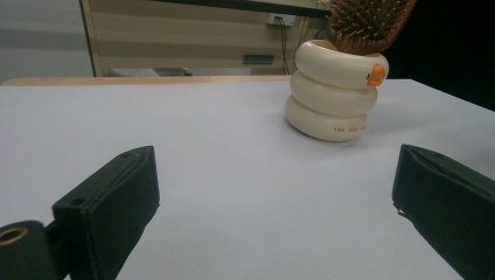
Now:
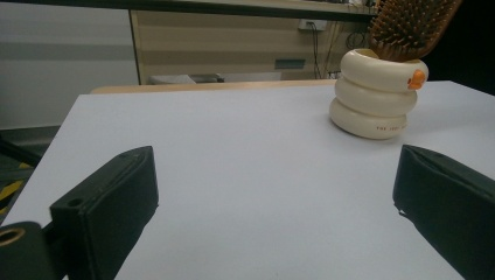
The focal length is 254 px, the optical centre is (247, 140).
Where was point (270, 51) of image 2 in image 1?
[238, 46]
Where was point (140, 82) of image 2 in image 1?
[95, 74]
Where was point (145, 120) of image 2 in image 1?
[59, 120]
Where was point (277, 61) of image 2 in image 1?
[245, 56]
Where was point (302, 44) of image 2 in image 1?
[271, 40]
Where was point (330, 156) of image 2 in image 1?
[281, 163]
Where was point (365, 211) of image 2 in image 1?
[315, 233]
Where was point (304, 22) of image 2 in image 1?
[272, 17]
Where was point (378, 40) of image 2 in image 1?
[337, 30]
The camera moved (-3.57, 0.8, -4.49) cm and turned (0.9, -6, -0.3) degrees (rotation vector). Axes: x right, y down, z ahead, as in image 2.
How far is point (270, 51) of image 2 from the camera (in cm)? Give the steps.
In image 1: (238, 46)
Lens distortion: small
Without the rotation = (238, 46) rotated by (-0.9, 6, 0.3) degrees = (265, 50)
Parallax in x = 265 - 270 = -5 px, too small to triangulate
Depth by eye ≈ 153.5 cm
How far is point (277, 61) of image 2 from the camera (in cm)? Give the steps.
In image 1: (245, 56)
Lens distortion: small
Without the rotation = (245, 56) rotated by (-0.9, 6, 0.3) degrees = (272, 60)
Parallax in x = 272 - 277 = -5 px, too small to triangulate
Depth by eye ≈ 158.2 cm
